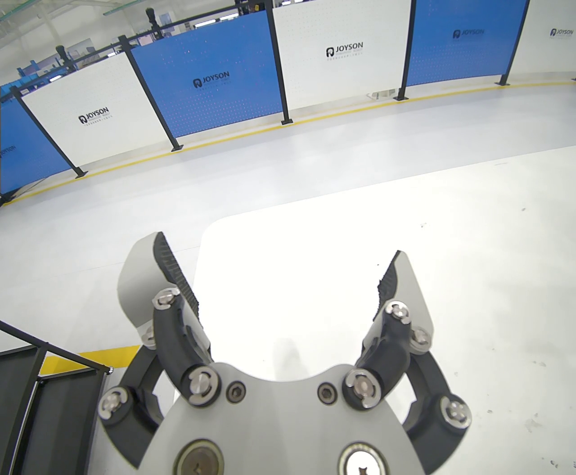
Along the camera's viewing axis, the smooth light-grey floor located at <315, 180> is 1.7 metres out.
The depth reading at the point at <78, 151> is 2.5 metres.
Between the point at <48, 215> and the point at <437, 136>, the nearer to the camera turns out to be the point at <437, 136>.
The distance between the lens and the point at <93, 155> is 2.6 metres.
